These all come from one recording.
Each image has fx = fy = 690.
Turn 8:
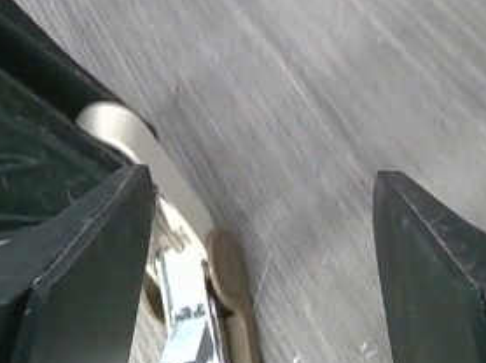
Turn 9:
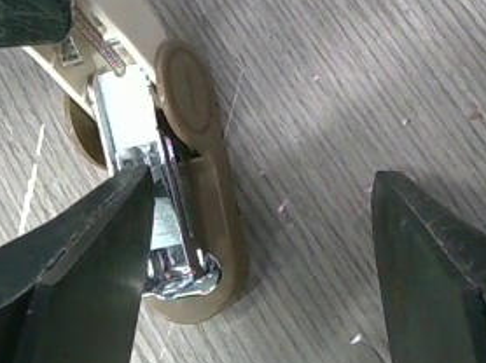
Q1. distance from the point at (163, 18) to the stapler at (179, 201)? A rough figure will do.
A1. around 5 cm

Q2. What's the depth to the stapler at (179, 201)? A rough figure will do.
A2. around 16 cm

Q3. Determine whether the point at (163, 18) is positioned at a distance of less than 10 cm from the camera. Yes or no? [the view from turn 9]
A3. no

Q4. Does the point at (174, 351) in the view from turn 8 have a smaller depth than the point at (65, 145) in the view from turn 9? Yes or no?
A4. no

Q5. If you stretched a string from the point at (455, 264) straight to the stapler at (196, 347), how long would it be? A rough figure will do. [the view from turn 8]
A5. around 14 cm

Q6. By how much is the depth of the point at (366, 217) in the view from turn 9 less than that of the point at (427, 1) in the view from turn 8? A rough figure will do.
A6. 7 cm

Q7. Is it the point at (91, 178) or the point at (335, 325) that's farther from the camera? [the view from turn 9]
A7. the point at (91, 178)

